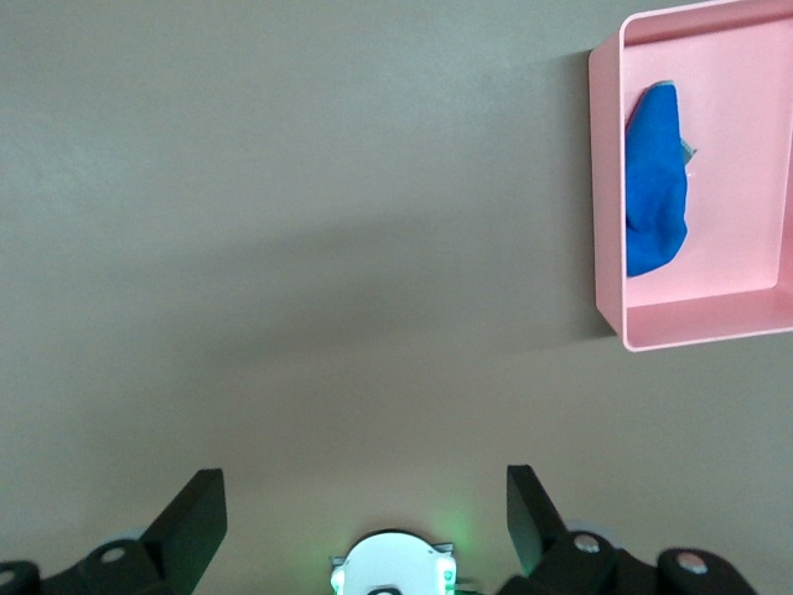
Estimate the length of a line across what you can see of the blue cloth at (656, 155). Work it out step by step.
True span: about 19.7 cm
Edge pixels: (656, 84), (656, 268)
Apparent span = 268 - 84 = 184 px
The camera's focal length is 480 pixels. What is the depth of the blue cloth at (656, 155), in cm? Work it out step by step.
Distance = focal length * true span / apparent span = 480 * 19.7 / 184 = 51.4 cm
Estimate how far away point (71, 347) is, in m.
0.62
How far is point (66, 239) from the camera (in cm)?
58.0
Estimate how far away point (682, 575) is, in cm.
9.2
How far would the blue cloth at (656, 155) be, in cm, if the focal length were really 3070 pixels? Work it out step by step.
Distance = focal length * true span / apparent span = 3070 * 19.7 / 184 = 328.7 cm
